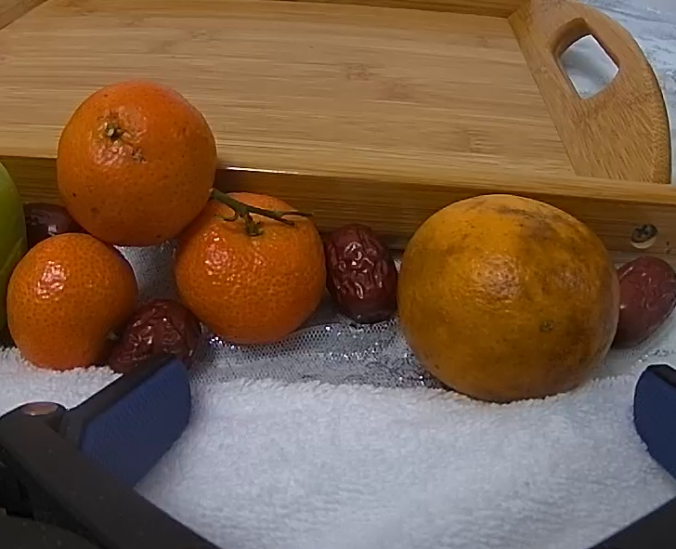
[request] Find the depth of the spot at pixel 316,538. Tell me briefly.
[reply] Its depth is about 119 mm.
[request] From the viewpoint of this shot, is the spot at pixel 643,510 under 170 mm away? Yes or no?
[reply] yes
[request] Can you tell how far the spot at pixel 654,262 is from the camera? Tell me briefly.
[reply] It's roughly 182 mm from the lens.
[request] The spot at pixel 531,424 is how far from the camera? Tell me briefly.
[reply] It's 143 mm away.
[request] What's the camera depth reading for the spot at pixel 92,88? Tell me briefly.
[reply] It's about 281 mm away.
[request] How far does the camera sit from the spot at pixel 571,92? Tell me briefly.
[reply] 275 mm from the camera.
